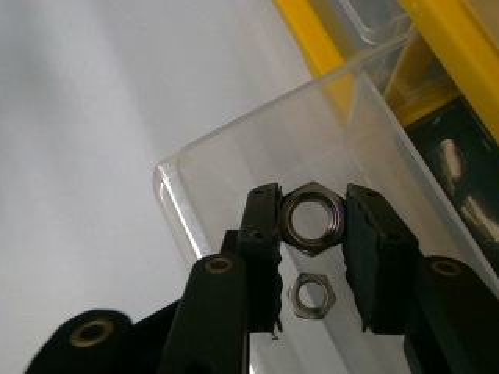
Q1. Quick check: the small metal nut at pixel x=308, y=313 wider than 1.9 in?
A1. No.

